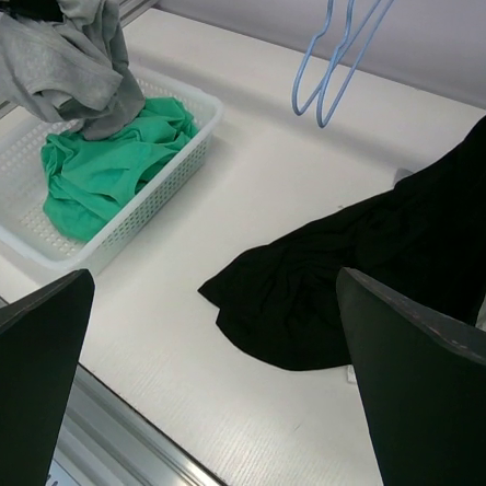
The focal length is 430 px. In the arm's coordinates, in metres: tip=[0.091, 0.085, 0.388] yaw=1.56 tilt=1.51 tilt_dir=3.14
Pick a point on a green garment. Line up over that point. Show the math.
Green garment: at (112, 162)
Spot straight below the gripper: (249, 452)
Gap right in the image ~ -0.159 m
Gap up in the image ~ 0.320 m
Image right, in the arm's axes = (cos(yaw), sin(yaw)) = (cos(1.56), sin(1.56)) = (0.011, 1.000)
Image up, in the arm's axes = (-sin(yaw), cos(yaw)) = (-1.000, 0.011)
Move = gap right * image right + gap up * image up = -0.159 * (0.011, 1.000) + 0.320 * (-1.000, 0.011) = (-0.322, -0.155) m
Goal = tip + move = (0.091, 0.085) + (-0.322, -0.155) = (-0.231, -0.070) m
Length of the move = sqrt((-0.322)**2 + (-0.155)**2) = 0.357 m
Lined up already (within 0.02 m)? 0.357 >= 0.02, so no
